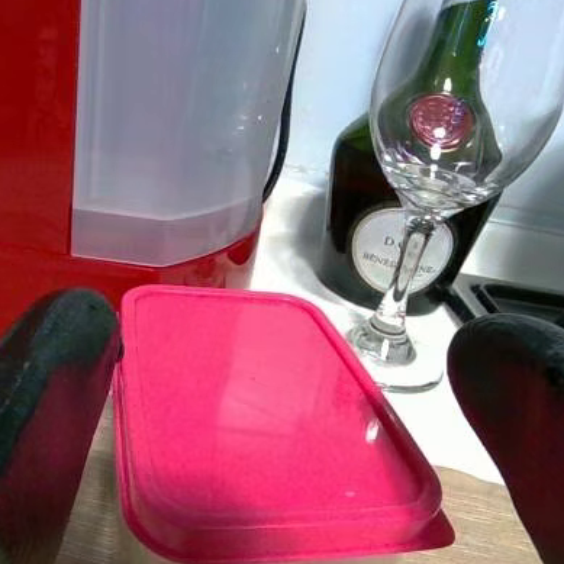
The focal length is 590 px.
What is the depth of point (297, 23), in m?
0.244
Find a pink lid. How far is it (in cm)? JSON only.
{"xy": [264, 451], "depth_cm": 11.5}
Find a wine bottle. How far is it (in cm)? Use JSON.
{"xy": [438, 113], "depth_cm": 27.5}
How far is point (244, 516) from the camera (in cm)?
9.9
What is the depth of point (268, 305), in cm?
17.1
